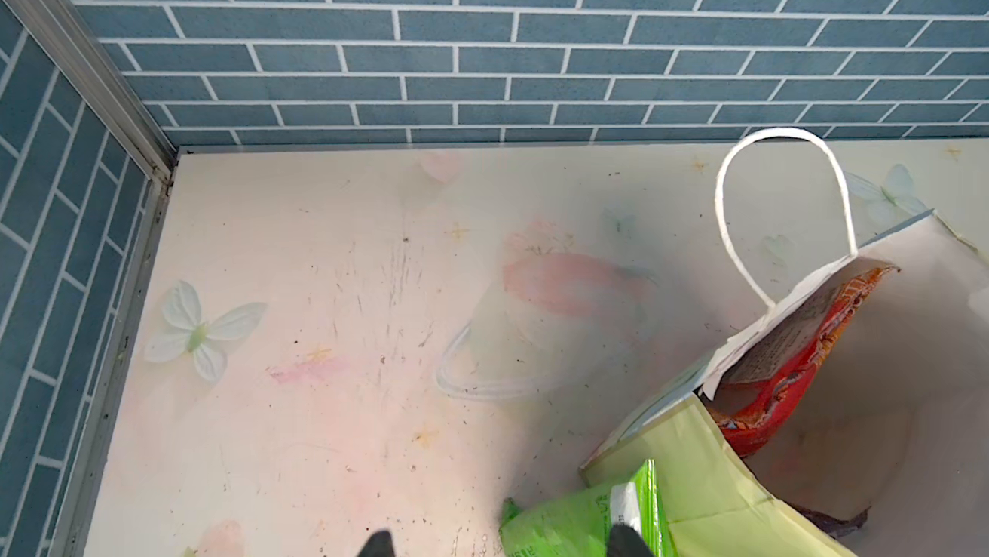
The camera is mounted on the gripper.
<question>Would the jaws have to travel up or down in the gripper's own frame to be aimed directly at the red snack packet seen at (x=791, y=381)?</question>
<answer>down</answer>
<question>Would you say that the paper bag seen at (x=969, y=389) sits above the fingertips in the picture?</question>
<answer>yes</answer>
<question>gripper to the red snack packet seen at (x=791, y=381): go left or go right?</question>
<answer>right</answer>
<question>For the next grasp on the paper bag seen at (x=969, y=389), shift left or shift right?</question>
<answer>right</answer>
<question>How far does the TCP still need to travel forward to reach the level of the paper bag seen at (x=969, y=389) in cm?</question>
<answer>20.2</answer>
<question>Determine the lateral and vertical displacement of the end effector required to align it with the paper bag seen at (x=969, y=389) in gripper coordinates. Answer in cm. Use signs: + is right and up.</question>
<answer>[31.6, -14.6]</answer>
